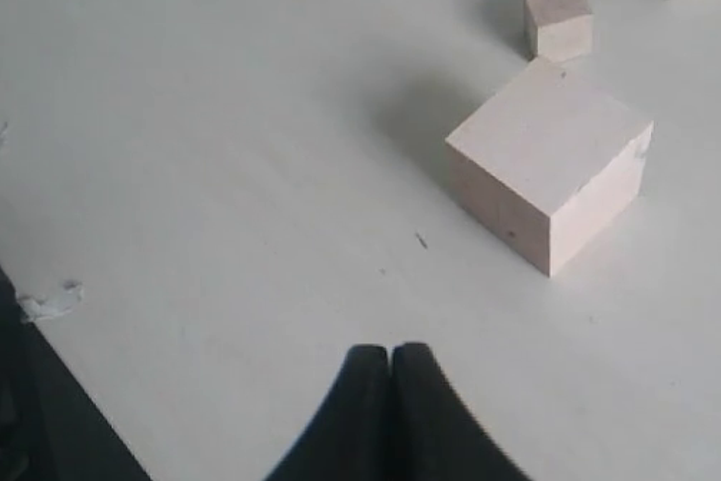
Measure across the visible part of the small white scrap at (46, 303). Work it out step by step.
Real size ≈ 4.3 cm
Edge pixels: (23, 311), (83, 292)
Apparent size = √((83 - 23)² + (311 - 292)²) = 63 px
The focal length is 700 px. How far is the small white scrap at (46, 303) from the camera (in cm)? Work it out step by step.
Depth = focal length · real size / apparent size = 700 · 4.3 / 63 = 47.8 cm
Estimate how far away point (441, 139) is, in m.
0.498
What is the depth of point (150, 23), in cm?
62.4
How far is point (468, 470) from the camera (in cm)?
7.9
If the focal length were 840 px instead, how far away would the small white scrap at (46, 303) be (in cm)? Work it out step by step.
Depth = focal length · real size / apparent size = 840 · 4.3 / 63 = 57.3 cm
